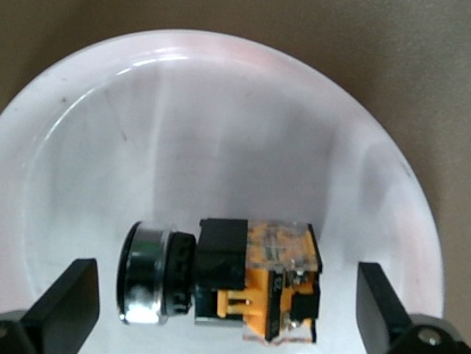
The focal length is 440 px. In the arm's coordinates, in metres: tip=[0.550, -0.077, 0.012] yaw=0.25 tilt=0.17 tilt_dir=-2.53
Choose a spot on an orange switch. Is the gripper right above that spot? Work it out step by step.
Orange switch: at (256, 285)
Going straight down, the gripper lands at: (232, 272)
Offset right in the image ≈ 0.012 m
Offset up in the image ≈ 0.008 m (as if seen from straight overhead; perspective puts the point's pixel below the landing spot)
Image right, in the arm's axes = (cos(yaw), sin(yaw)) = (cos(0.25), sin(0.25)) = (0.969, 0.247)
Image up, in the arm's axes = (-sin(yaw), cos(yaw)) = (-0.247, 0.969)
Move = offset right * image right + offset up * image up = 0.012 * (0.969, 0.247) + 0.008 * (-0.247, 0.969) = (0.010, 0.011) m
Goal = tip + move = (0.550, -0.077) + (0.010, 0.011) = (0.560, -0.066) m
Length of the move = sqrt(0.010^2 + 0.011^2) = 0.015 m
Lined up (within 0.02 m)? 0.015 < 0.02, so yes
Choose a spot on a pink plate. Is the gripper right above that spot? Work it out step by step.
Pink plate: at (180, 121)
Going straight down, the gripper lands at: (232, 272)
Offset right in the image ≈ -0.021 m
Offset up in the image ≈ 0.055 m
Image right, in the arm's axes = (cos(yaw), sin(yaw)) = (cos(0.25), sin(0.25)) = (0.969, 0.247)
Image up, in the arm's axes = (-sin(yaw), cos(yaw)) = (-0.247, 0.969)
Move = offset right * image right + offset up * image up = -0.021 * (0.969, 0.247) + 0.055 * (-0.247, 0.969) = (-0.034, 0.048) m
Goal = tip + move = (0.550, -0.077) + (-0.034, 0.048) = (0.516, -0.029) m
Length of the move = sqrt((-0.034)^2 + 0.048^2) = 0.059 m
Lined up (within 0.02 m)? 0.059 >= 0.02, so no
